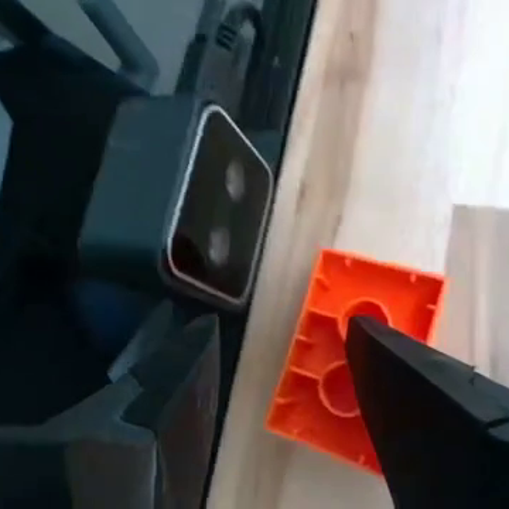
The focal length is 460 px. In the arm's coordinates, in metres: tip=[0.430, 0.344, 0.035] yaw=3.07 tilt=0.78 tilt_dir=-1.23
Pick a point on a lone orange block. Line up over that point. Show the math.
Lone orange block: pixel (320, 348)
Where the gripper would land: (292, 337)
Offset right in the picture ≈ 0.006 m
Offset up in the picture ≈ -0.003 m
Picture right, in the arm's axes = (cos(yaw), sin(yaw)) = (cos(3.07), sin(3.07)) = (-0.997, 0.072)
Picture up, in the arm's axes = (-sin(yaw), cos(yaw)) = (-0.072, -0.997)
Move = offset right × picture right + offset up × picture up = 0.006 × (-0.997, 0.072) + (-0.003) × (-0.072, -0.997) = (-0.006, 0.003) m
Target = tip + move = (0.430, 0.344) + (-0.006, 0.003) = (0.424, 0.347) m
Length of the move = √((-0.006)² + 0.003²) = 0.007 m
Lined up already (within 0.02 m)? 0.007 < 0.02, so yes
